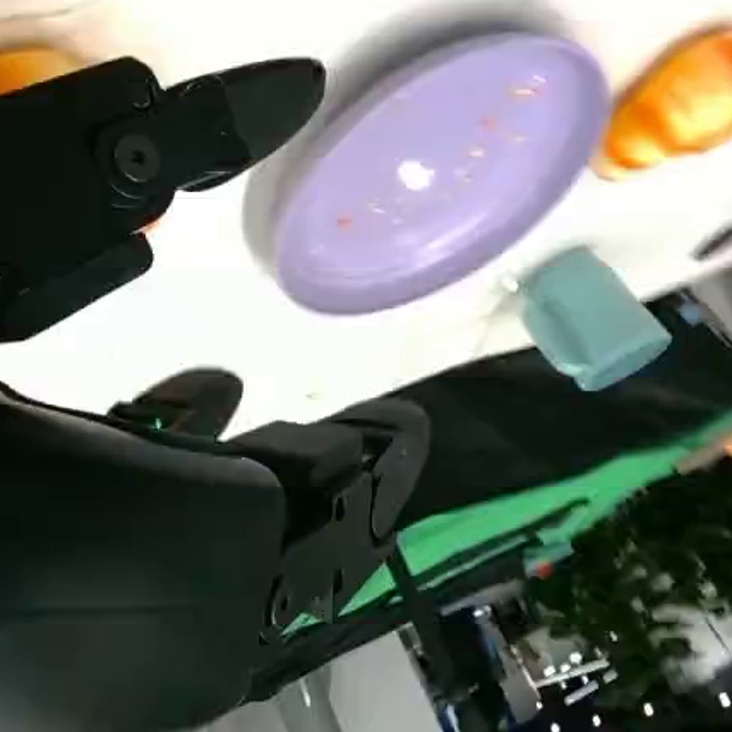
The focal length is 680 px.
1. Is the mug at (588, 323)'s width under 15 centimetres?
Yes.
